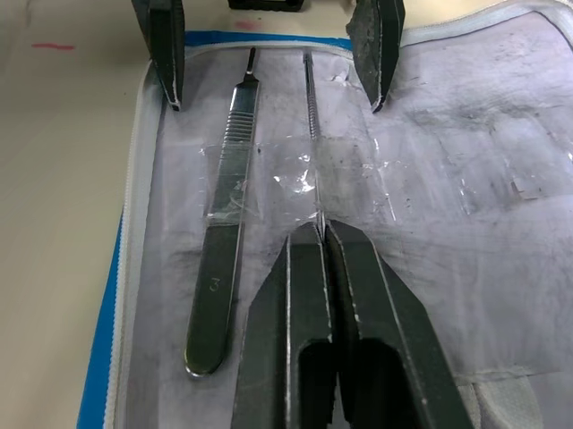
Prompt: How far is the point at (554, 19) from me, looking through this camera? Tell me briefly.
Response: Roughly 0.156 metres.

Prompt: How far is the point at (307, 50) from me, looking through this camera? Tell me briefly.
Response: Roughly 0.153 metres.

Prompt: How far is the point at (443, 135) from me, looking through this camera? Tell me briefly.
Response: Roughly 0.127 metres.

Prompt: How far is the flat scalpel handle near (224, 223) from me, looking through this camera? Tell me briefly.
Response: Roughly 0.101 metres.

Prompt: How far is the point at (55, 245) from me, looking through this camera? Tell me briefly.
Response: Roughly 0.098 metres.

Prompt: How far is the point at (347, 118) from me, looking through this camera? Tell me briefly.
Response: Roughly 0.130 metres.

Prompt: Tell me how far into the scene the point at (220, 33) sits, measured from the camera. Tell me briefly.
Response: The camera is 0.156 metres from the point at (220, 33).

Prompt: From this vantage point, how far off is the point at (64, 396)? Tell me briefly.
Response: Estimated at 0.080 metres.

